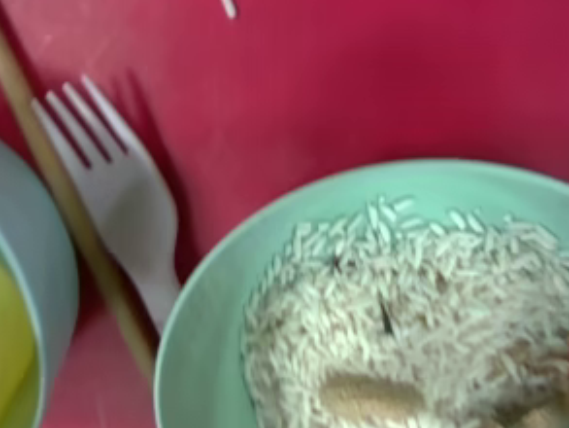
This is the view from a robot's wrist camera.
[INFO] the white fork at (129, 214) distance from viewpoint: 18 centimeters
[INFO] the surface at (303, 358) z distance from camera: 18 centimeters
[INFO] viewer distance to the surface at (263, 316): 18 centimeters
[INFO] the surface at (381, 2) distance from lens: 16 centimeters
